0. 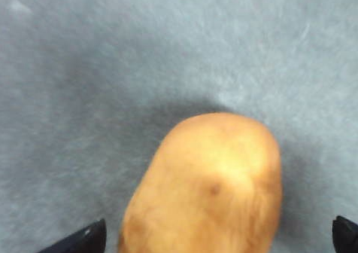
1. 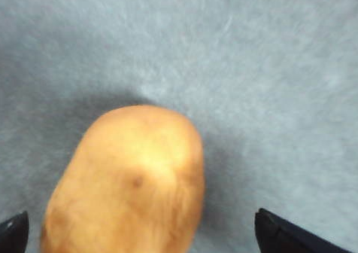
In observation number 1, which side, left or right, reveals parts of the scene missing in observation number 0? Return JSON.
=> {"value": "right"}
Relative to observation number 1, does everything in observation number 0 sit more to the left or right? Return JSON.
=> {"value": "right"}
